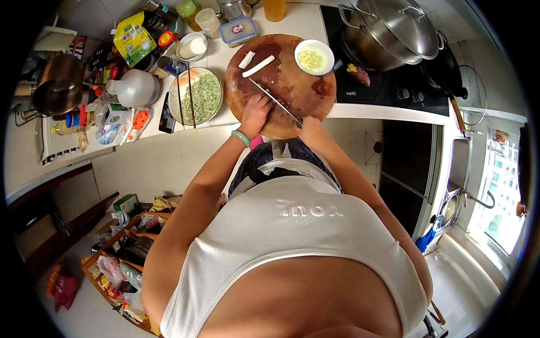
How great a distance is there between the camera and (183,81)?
515 mm

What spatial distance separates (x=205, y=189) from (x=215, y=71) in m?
0.48

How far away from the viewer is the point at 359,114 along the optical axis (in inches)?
22.61

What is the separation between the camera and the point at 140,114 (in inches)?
20.85

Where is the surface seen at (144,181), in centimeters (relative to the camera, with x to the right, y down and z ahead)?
(-126.5, 14.6, 145.0)

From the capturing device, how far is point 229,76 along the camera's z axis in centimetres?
51.1

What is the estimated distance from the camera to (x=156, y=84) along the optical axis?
51.4 cm

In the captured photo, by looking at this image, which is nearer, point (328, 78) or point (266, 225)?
point (266, 225)

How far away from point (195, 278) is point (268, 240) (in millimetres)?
93

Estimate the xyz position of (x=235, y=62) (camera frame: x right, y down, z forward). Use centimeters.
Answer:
(-10.8, -34.8, 49.4)

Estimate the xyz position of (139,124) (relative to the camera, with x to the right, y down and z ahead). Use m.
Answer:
(-0.535, -0.177, 0.563)

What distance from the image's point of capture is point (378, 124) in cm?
137.7

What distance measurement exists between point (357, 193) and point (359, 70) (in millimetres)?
429

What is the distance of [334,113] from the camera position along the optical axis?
22.47 inches

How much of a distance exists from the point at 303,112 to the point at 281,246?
457 millimetres

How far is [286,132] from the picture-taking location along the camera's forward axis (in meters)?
0.54

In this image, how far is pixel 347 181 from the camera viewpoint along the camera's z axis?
14.68 inches

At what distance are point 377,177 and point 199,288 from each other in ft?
5.95

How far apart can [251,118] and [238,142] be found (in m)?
0.08
